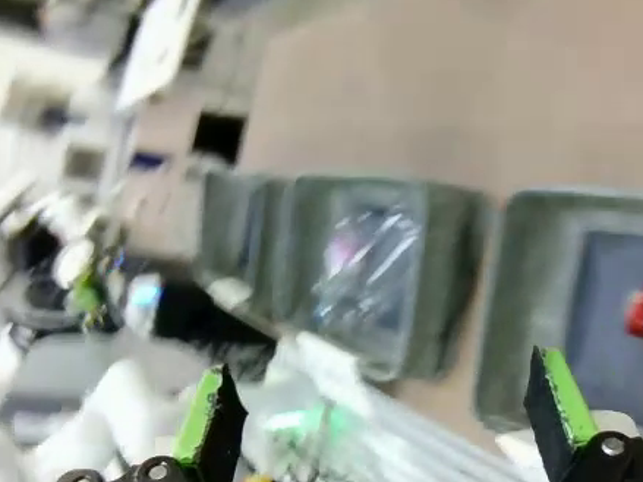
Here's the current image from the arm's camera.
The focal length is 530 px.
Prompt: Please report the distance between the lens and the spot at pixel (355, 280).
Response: ~765 millimeters.

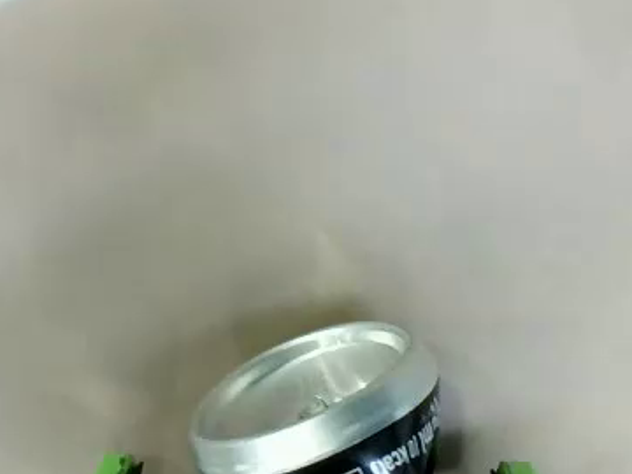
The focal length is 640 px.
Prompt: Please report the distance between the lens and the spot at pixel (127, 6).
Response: ~126 millimeters.

